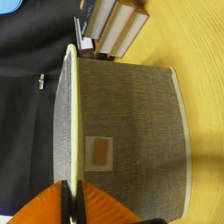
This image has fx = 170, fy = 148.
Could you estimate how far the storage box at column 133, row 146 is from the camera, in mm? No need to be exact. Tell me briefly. I'd estimate 190 millimetres.
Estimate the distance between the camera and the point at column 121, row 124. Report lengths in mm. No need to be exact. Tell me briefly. It's 191 millimetres away.
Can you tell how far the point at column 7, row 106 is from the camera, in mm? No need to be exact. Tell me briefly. I'd say 979 millimetres.
